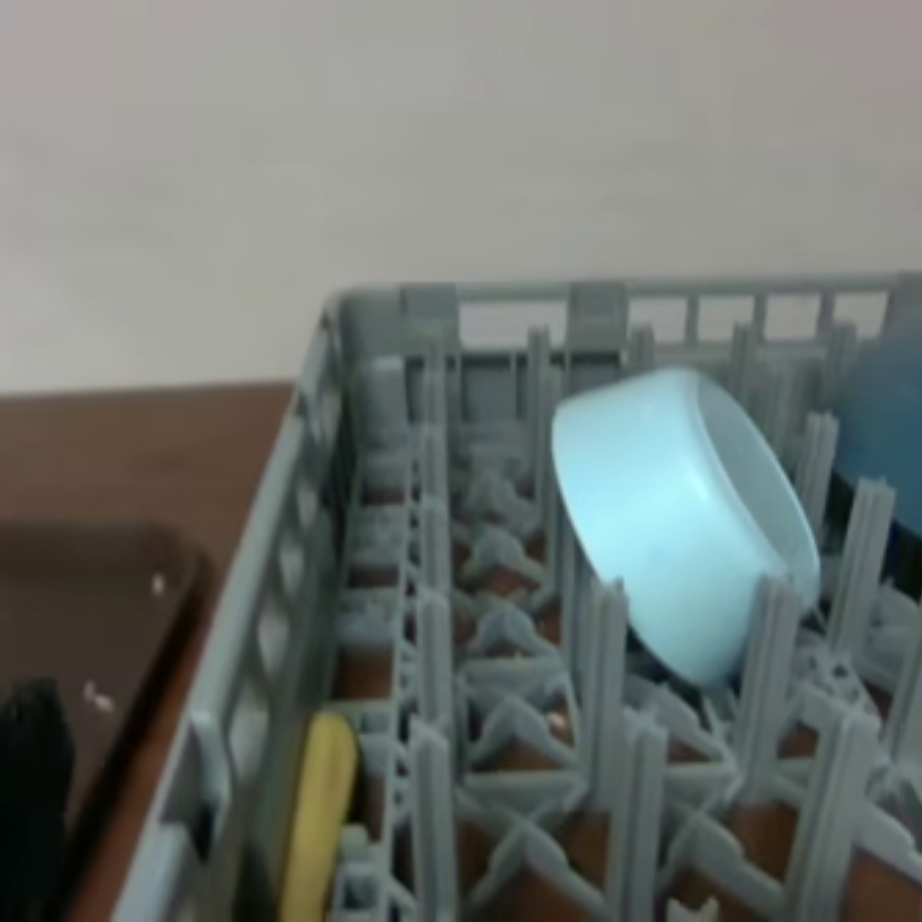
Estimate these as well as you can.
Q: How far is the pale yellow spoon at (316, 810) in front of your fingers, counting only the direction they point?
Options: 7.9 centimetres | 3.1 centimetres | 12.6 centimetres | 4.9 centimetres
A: 12.6 centimetres
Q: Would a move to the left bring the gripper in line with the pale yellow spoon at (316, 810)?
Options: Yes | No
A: Yes
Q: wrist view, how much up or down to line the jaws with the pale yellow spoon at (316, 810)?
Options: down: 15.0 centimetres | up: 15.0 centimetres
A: down: 15.0 centimetres
